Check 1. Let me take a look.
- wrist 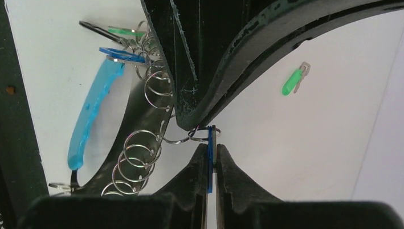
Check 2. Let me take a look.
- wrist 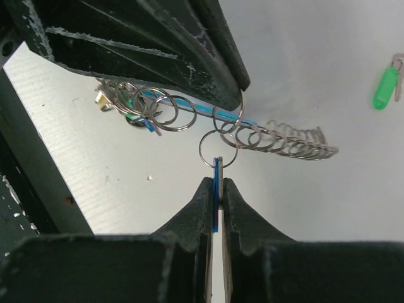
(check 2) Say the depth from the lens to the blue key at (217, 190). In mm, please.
About 124 mm from the camera.

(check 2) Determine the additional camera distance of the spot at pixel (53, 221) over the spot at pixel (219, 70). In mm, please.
I'd say 169 mm.

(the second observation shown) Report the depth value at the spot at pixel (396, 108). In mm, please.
Looks like 297 mm.

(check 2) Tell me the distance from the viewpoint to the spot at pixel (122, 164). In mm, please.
Its depth is about 261 mm.

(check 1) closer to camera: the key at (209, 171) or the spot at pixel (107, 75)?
Pretty sure it's the key at (209, 171).

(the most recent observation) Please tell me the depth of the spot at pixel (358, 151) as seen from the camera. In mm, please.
Approximately 299 mm.

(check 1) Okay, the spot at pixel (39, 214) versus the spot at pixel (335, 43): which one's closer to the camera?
Looks like the spot at pixel (39, 214).

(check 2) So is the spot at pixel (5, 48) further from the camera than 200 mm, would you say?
No

